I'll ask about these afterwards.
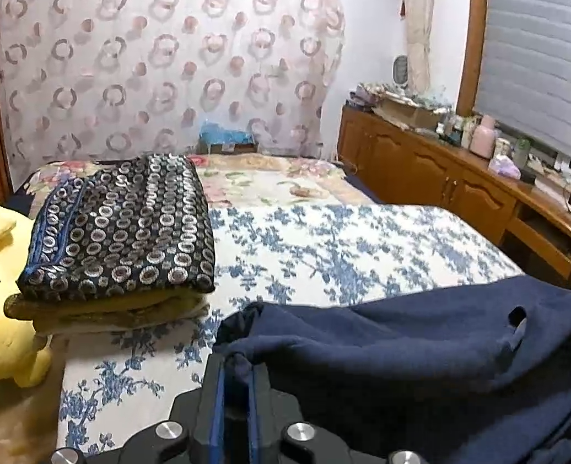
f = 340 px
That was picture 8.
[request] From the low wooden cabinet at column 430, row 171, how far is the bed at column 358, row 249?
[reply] 1.47 m or so.
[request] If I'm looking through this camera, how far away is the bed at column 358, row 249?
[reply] About 0.48 m.
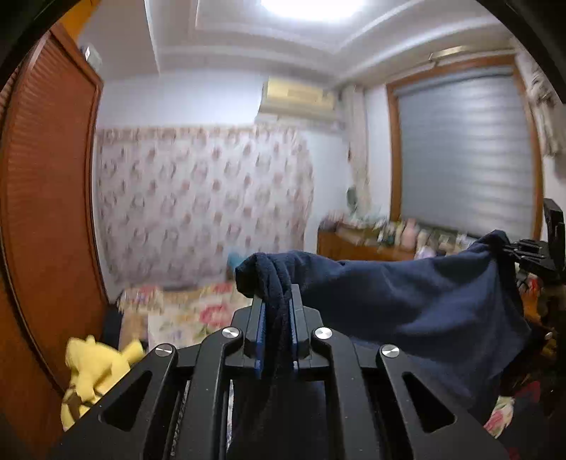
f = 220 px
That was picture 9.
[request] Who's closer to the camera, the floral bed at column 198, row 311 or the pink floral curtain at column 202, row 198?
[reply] The closer one is the floral bed.
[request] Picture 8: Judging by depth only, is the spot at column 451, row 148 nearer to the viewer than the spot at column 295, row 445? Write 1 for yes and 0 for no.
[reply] 0
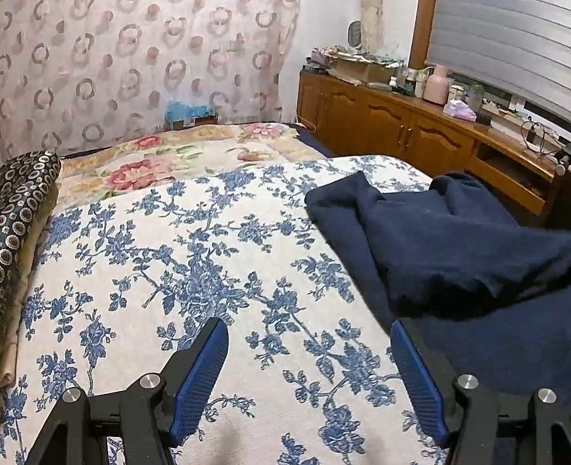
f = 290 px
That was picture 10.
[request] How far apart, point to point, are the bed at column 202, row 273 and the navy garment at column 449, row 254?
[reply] Around 0.20 m.
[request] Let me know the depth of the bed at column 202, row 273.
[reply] 0.23 m.
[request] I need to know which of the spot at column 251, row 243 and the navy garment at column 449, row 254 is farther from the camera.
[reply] the spot at column 251, row 243
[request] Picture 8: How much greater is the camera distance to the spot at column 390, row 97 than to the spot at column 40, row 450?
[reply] The spot at column 390, row 97 is 1.58 m farther back.
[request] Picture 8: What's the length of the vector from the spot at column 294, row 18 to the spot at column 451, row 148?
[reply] The distance is about 1.28 m.
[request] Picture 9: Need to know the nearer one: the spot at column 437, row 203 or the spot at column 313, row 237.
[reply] The spot at column 437, row 203, I think.
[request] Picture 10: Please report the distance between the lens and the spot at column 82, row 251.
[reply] About 0.24 m from the camera.
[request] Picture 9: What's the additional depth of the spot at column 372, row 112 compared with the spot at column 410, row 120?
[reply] By about 0.36 m.
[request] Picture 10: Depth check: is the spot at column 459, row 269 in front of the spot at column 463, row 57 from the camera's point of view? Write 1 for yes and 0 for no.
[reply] 1
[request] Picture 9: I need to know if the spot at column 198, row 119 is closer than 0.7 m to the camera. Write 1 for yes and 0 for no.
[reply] 0
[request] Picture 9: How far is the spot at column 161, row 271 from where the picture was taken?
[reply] Estimated at 1.95 m.
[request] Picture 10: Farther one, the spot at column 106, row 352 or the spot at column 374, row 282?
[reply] The spot at column 374, row 282, by depth.
